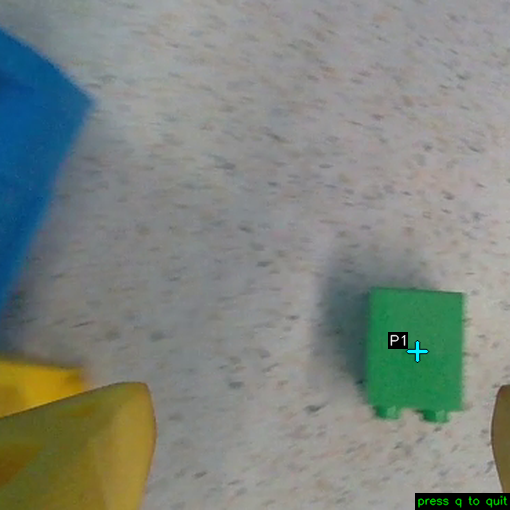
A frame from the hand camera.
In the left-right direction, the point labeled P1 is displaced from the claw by 0.03 m right.
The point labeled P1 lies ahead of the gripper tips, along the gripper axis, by 0.07 m.
